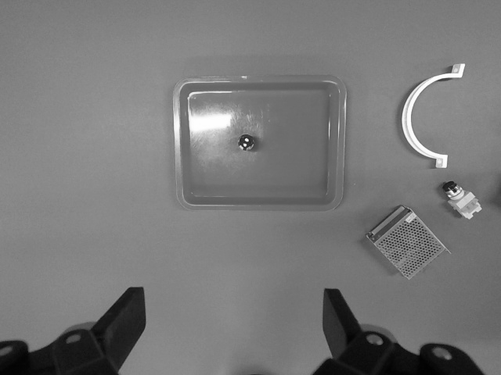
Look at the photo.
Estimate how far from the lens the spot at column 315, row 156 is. around 62.2cm
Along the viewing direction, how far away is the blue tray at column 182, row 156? around 60.9cm
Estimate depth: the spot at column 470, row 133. around 60.3cm
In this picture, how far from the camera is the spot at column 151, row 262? around 67.0cm
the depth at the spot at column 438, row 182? around 62.1cm
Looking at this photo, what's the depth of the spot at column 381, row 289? around 66.2cm
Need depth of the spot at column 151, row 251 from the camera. around 66.6cm
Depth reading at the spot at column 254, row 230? around 65.1cm
